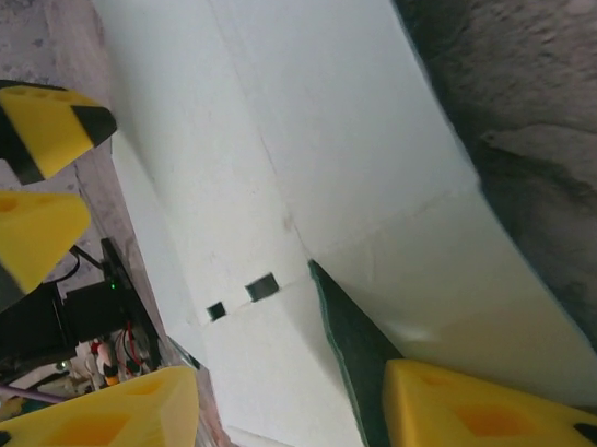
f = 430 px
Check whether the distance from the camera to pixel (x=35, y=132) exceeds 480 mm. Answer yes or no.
no

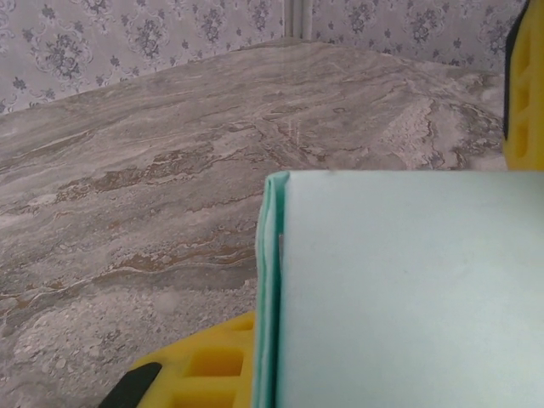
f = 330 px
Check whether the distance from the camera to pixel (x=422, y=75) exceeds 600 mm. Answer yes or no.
no

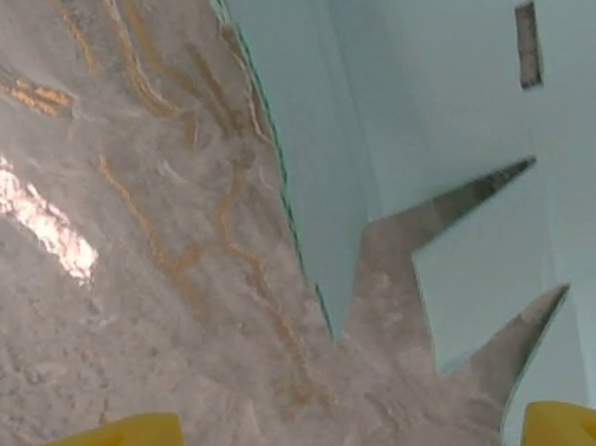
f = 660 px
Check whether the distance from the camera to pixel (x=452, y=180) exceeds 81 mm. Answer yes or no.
yes

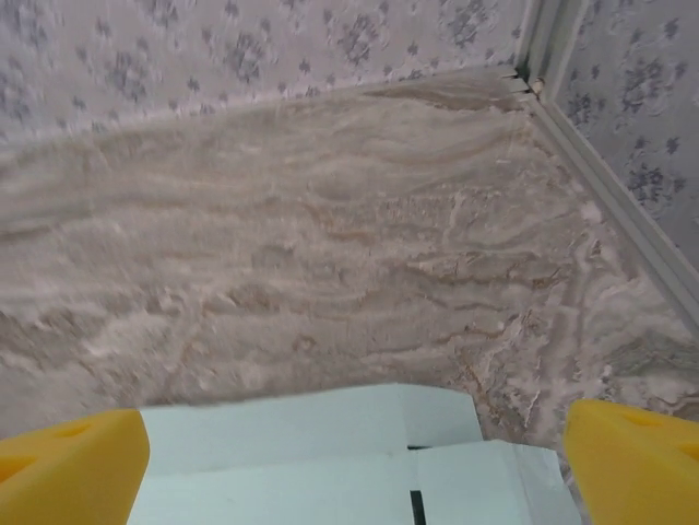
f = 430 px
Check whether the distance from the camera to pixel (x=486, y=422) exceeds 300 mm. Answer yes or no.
no

